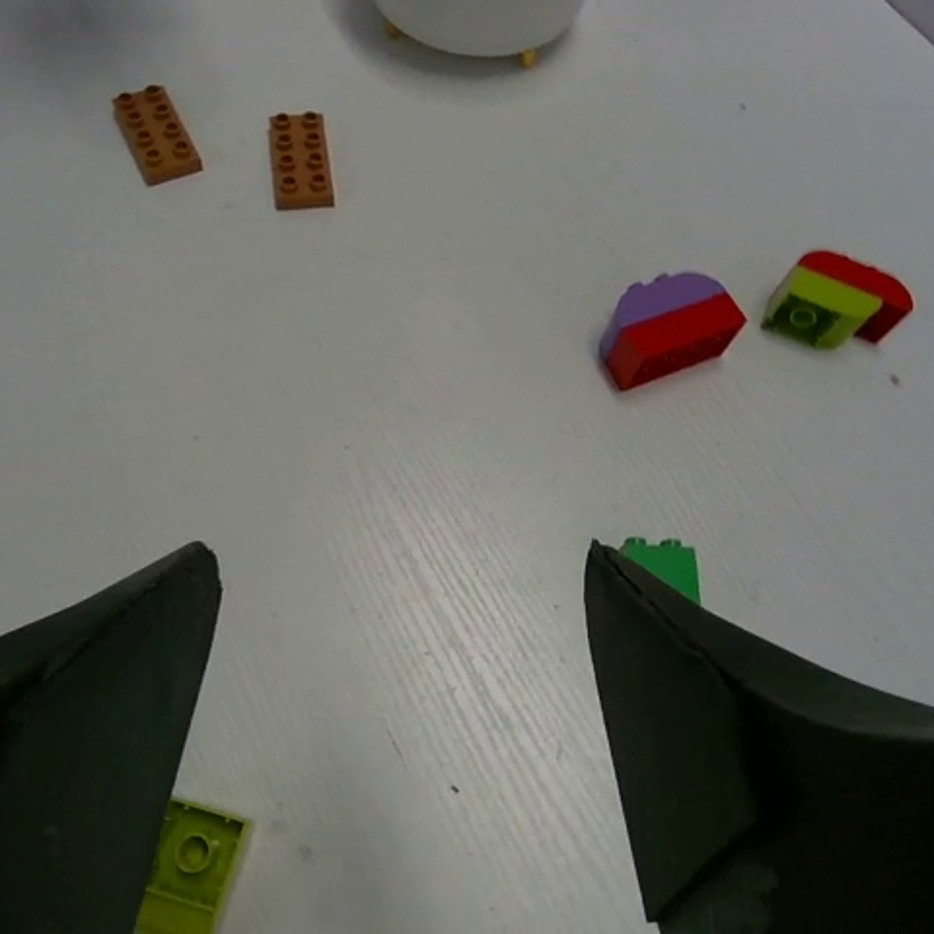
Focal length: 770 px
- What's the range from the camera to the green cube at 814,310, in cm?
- 39.5 cm.
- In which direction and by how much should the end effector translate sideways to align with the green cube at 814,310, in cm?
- Right 20.4 cm.
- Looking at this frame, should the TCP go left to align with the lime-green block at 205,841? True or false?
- True.
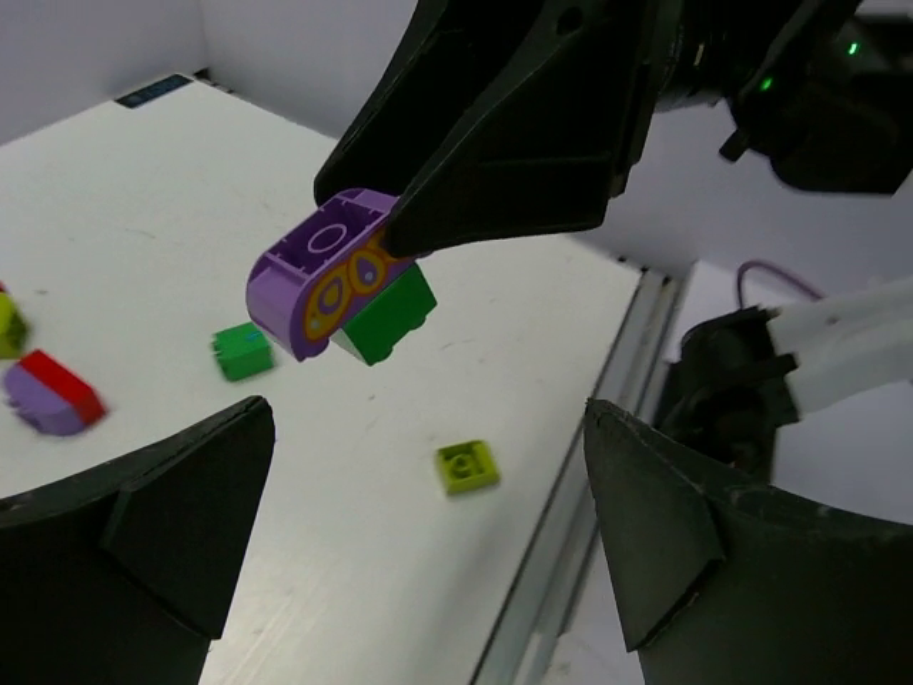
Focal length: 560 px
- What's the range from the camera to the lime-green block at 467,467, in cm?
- 44.6 cm.
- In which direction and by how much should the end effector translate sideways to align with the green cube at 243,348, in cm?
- Left 16.4 cm.
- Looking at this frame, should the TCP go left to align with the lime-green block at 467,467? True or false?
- False.
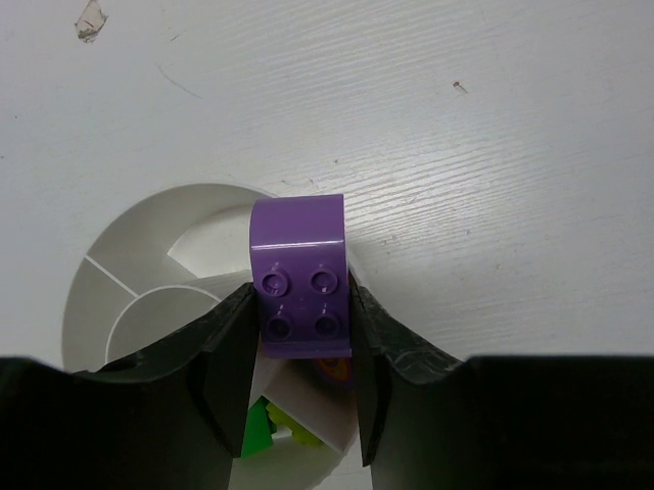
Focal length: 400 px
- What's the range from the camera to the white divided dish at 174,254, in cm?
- 25.4 cm.
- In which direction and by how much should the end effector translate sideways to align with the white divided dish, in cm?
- Left 8.7 cm.
